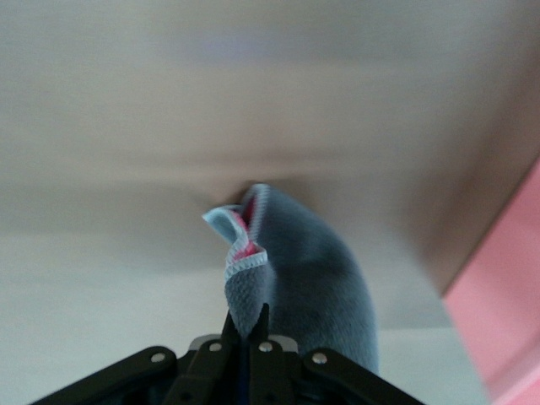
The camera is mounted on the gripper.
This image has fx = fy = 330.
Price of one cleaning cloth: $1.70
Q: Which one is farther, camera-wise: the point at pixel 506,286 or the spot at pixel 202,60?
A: point at pixel 506,286
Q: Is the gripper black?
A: Yes, it's mostly black.
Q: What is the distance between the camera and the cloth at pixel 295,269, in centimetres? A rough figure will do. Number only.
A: 21
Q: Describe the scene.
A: A black gripper reaches in from the bottom edge, with a folded blue-grey fabric item at its jaws. Behind it is a plain, pale, blurry surface. A pink area fills the right edge.
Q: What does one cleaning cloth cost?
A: One cleaning cloth costs $1.70.
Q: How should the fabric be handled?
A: Pinch a fold of it firmly between the jaws and lift slowly so it doesn't slip.
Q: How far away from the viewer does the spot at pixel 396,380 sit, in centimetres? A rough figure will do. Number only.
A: 44
